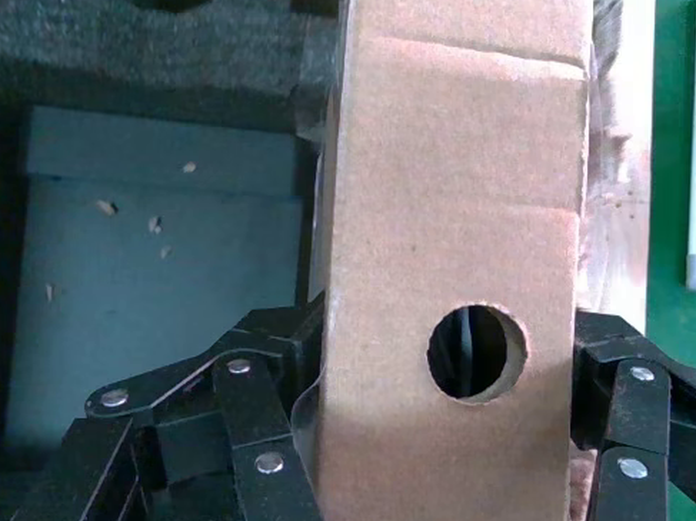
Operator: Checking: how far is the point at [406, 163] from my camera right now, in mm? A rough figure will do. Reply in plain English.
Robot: Depth: 125 mm.
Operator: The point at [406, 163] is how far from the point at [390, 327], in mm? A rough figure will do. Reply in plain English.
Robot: Roughly 33 mm in a straight line.
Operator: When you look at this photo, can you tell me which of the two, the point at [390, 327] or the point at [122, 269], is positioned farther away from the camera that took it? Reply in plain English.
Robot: Probably the point at [122, 269].
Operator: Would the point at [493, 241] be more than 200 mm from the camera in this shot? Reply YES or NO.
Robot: NO
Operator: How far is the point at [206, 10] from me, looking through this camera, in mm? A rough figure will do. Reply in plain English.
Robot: Estimated at 317 mm.
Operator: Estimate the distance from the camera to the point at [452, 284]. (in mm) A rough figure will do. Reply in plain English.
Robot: It's roughly 124 mm from the lens.
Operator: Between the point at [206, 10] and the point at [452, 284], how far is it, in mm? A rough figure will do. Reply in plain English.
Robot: The distance is about 249 mm.
